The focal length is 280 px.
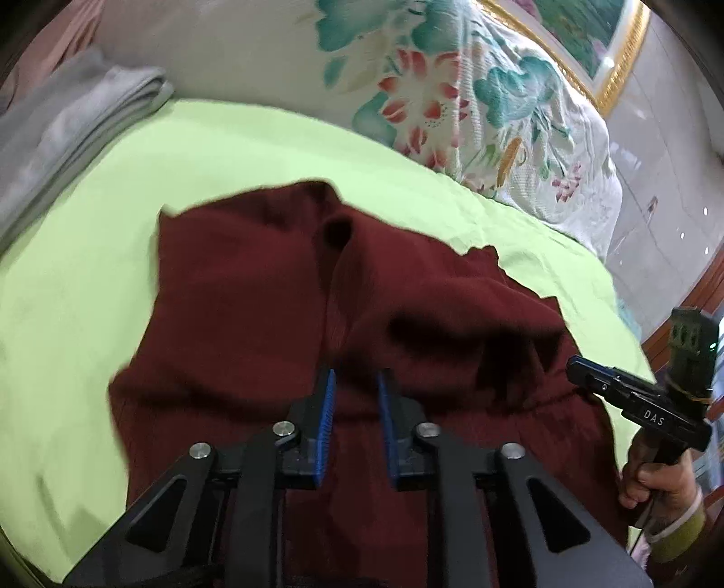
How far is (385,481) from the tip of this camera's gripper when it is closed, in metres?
0.064

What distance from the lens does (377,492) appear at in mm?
127

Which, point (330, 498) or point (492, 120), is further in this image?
point (492, 120)

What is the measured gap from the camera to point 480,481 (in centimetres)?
6.2

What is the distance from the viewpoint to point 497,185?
494 mm

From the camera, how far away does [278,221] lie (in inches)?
8.67

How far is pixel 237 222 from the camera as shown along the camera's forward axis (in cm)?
20.1

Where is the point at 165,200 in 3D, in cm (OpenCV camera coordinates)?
(-16.8, -9.3, 19.3)

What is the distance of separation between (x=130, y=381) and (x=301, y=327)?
0.354 ft

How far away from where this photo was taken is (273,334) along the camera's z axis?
0.160 metres

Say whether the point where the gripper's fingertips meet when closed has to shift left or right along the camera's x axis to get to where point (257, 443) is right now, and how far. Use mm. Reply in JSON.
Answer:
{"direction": "left", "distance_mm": 28}

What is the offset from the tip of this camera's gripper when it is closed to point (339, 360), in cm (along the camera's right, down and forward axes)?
(-1.0, -0.4, 2.8)

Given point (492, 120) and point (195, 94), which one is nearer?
point (195, 94)

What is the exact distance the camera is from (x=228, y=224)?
195mm

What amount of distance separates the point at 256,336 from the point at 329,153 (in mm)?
286

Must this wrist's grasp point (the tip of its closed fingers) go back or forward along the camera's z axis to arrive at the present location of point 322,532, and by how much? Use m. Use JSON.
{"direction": "back", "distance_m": 0.026}

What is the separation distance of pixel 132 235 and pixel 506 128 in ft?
2.000

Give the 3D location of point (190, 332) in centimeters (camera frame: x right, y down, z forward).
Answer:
(-9.2, 1.5, 13.6)

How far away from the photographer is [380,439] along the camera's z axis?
0.148 m

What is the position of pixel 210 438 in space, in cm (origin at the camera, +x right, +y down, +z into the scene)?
(-7.2, 6.5, 11.3)

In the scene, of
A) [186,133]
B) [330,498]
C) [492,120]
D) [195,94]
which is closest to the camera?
[330,498]

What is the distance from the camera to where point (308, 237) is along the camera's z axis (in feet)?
0.729

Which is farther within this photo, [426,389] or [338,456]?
[426,389]

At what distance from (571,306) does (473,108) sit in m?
0.388

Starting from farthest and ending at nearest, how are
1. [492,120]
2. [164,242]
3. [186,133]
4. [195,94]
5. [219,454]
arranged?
[492,120], [195,94], [186,133], [164,242], [219,454]

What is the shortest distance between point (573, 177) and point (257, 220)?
2.503ft

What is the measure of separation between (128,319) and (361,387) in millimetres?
148
